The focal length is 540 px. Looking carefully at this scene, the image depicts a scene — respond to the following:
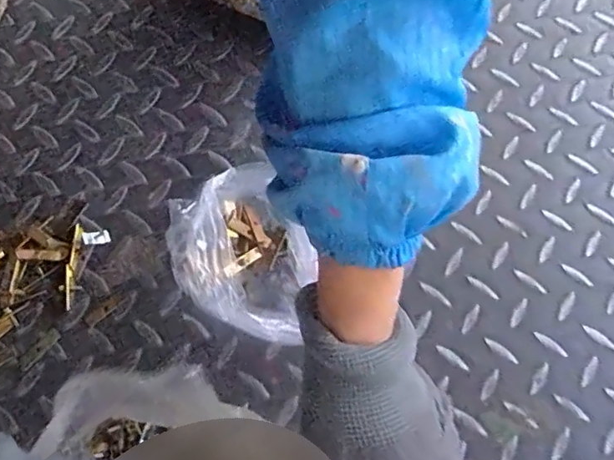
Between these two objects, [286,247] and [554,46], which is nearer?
[286,247]

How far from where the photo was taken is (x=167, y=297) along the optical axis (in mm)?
435

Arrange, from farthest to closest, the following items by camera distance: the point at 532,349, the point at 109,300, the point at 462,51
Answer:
the point at 532,349
the point at 109,300
the point at 462,51

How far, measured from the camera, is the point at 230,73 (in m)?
0.505

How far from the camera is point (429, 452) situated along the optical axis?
10.70 inches

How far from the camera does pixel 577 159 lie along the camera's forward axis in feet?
1.749

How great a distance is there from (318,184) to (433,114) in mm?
53

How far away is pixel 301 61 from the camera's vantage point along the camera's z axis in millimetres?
230

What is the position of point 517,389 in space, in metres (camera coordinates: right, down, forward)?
(0.158, 0.123, 0.464)

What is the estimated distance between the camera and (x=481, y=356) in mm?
469

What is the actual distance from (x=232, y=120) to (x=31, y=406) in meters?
0.299

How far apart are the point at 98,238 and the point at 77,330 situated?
7.7 centimetres

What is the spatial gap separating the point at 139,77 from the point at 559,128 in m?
0.392

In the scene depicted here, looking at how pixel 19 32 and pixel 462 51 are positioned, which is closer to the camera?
pixel 462 51

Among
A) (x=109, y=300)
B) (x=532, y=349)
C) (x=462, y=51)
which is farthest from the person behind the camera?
(x=532, y=349)

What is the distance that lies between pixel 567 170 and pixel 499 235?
0.090 m

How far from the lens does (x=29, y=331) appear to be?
408 millimetres

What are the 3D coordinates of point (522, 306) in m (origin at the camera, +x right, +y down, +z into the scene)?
(0.169, 0.062, 0.483)

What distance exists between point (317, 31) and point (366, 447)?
188mm

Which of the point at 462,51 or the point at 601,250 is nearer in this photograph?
the point at 462,51

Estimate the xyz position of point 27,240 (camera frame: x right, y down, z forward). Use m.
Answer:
(-0.237, 0.009, 0.420)

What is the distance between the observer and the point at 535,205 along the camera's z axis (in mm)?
516

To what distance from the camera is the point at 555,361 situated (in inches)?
18.68
